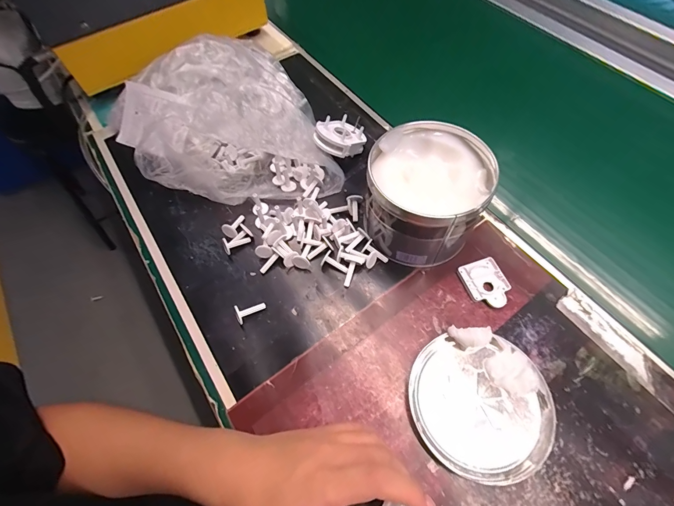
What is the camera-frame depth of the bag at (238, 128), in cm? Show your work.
Edges: (108, 120), (314, 120)
Physical span across the view ≈ 27.9 cm
Span in pixels = 314 - 108 = 206 px
Focal length ≈ 330 px
Distance from the camera = focal length × physical span / span in pixels = 330 × 27.9 / 206 = 44.7 cm
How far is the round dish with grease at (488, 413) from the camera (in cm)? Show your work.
Edges: (493, 333), (493, 485)
Physical span across the view ≈ 14.3 cm
Span in pixels = 485 - 333 = 152 px
Distance from the camera = focal length × physical span / span in pixels = 330 × 14.3 / 152 = 31.0 cm
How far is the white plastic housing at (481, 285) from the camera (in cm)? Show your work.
Edges: (473, 261), (501, 307)
Physical span across the view ≈ 6.0 cm
Span in pixels = √((501 - 473)² + (307 - 261)²) = 54 px
Distance from the camera = focal length × physical span / span in pixels = 330 × 6.0 / 54 = 36.7 cm
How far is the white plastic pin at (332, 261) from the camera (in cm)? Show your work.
Edges: (325, 253), (346, 275)
Physical span across the view ≈ 3.5 cm
Span in pixels = √((346 - 325)² + (275 - 253)²) = 30 px
Distance from the camera = focal length × physical span / span in pixels = 330 × 3.5 / 30 = 38.5 cm
